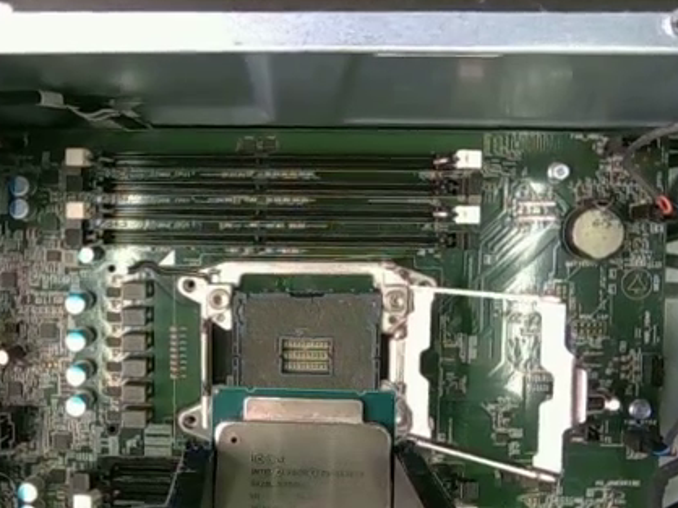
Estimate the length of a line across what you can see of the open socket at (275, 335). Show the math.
Real size ≈ 6.9 cm
Edge pixels: (211, 335), (383, 335)
Size in the image = 383 - 211 = 172 px
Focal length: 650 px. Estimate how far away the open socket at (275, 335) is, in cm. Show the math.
Depth = focal length * real size / size in the image = 650 * 6.9 / 172 = 26.1 cm
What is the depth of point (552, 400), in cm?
21.2
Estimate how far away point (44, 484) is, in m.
0.27
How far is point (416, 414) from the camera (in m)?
0.25
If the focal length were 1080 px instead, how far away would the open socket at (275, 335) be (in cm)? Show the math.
Depth = focal length * real size / size in the image = 1080 * 6.9 / 172 = 43.3 cm
